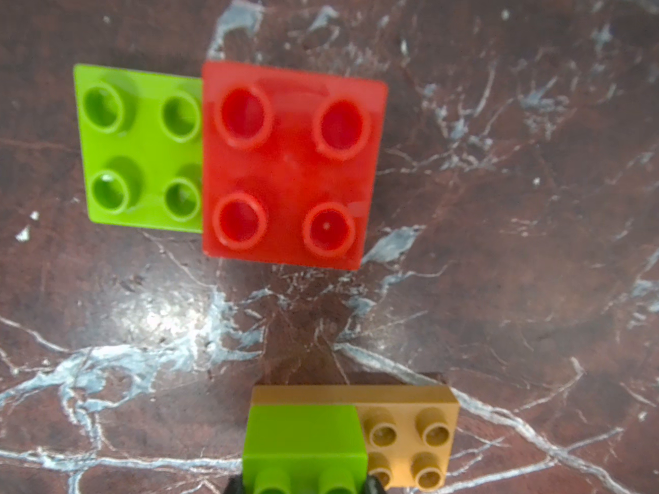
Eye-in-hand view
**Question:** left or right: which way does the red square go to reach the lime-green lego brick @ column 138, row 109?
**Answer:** left

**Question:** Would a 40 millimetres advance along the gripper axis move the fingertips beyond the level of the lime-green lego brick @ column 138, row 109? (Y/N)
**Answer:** Y

